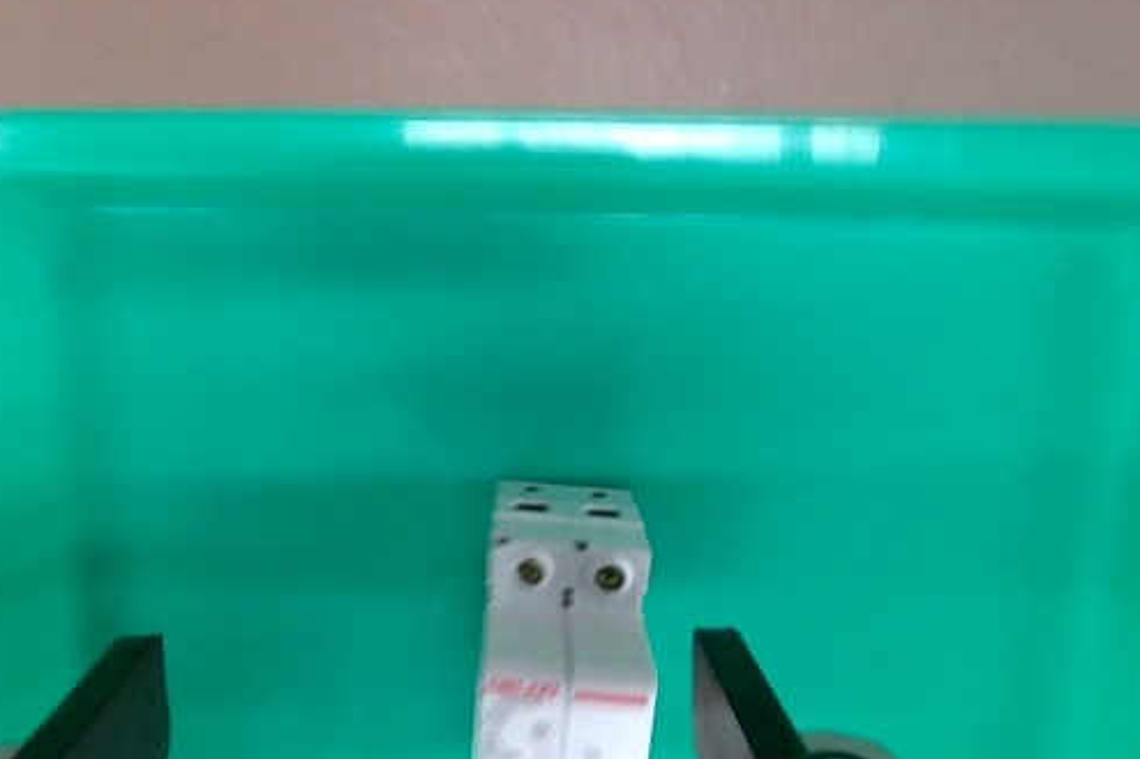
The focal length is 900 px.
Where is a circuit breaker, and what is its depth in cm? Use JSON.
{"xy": [564, 697], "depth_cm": 18.2}
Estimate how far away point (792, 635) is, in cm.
24.8
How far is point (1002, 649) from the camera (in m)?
0.246
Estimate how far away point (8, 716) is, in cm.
24.0
